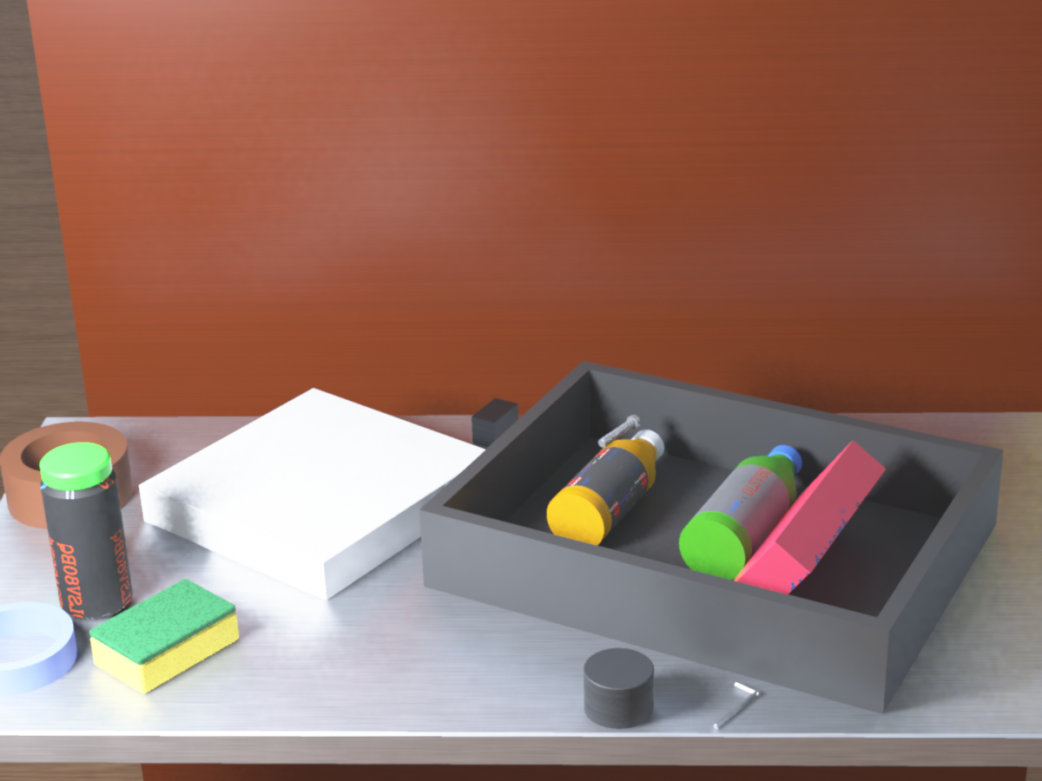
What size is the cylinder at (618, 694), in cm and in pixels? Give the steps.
Actual span: about 6.1 cm
Opposite edges: (618, 648), (618, 728)
Apparent span = 728 - 648 = 80 px
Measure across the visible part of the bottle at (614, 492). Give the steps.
Actual span: about 5.3 cm
Opposite edges: (586, 465), (630, 508)
Apparent span = sqrt((630 - 586)^2 + (508 - 465)^2) = 62 px
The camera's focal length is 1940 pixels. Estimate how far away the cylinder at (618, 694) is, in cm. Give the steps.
Distance = focal length * actual span / apparent span = 1940 * 6.1 / 80 = 147.9 cm
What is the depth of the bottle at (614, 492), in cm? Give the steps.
Distance = focal length * actual span / apparent span = 1940 * 5.3 / 62 = 165.8 cm
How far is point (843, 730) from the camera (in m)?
1.439
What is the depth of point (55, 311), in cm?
369.1
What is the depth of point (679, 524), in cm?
169.7
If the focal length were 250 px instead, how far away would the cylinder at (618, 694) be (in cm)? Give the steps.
Distance = focal length * actual span / apparent span = 250 * 6.1 / 80 = 19.1 cm
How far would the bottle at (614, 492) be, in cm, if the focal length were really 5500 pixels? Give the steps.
Distance = focal length * actual span / apparent span = 5500 * 5.3 / 62 = 470.2 cm
